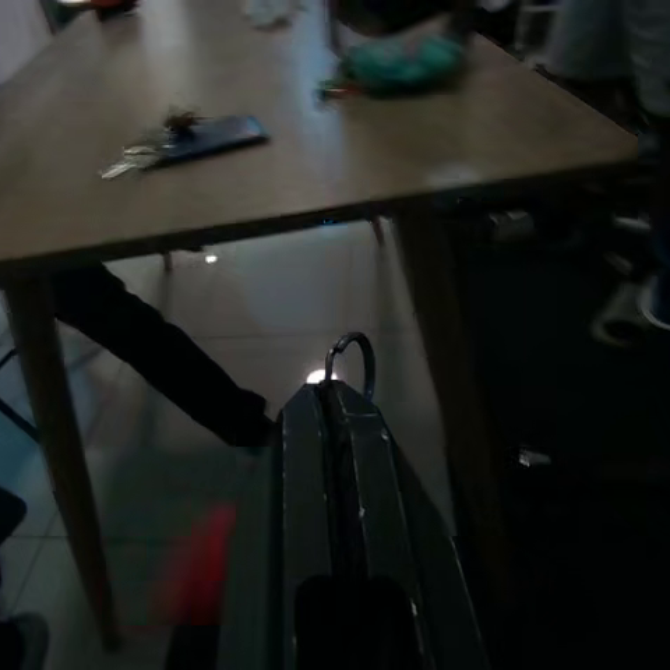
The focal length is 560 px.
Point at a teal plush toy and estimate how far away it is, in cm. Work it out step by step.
Location: (384, 66)
Opposite edges: (343, 71), (462, 61)
Size in the image = √((462 − 343)² + (71 − 61)²) = 119 px
True size ≈ 10.7 cm
Depth = focal length × true size / size in the image = 560 × 10.7 / 119 = 50.4 cm
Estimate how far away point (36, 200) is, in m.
0.44
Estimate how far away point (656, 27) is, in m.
0.88
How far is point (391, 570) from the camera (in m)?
0.07
